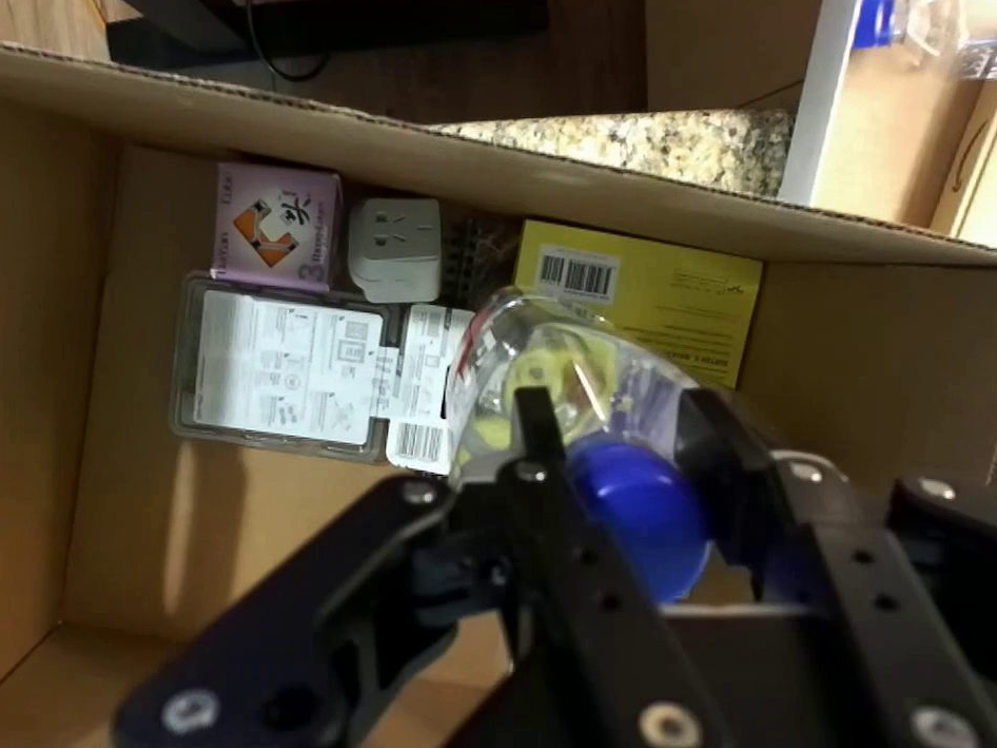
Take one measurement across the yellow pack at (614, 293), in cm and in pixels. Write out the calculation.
True size ≈ 13.9 cm
Edges: (515, 269), (749, 326)
Size in the image = √((749 − 515)² + (326 − 269)²) = 241 px
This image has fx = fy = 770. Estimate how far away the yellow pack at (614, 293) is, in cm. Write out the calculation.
Distance = focal length × true size / size in the image = 770 × 13.9 / 241 = 44.4 cm
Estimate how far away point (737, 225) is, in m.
0.30
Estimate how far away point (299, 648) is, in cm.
8.8
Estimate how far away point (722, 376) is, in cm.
45.0
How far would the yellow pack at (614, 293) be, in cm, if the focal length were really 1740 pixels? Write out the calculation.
Distance = focal length × true size / size in the image = 1740 × 13.9 / 241 = 100.4 cm
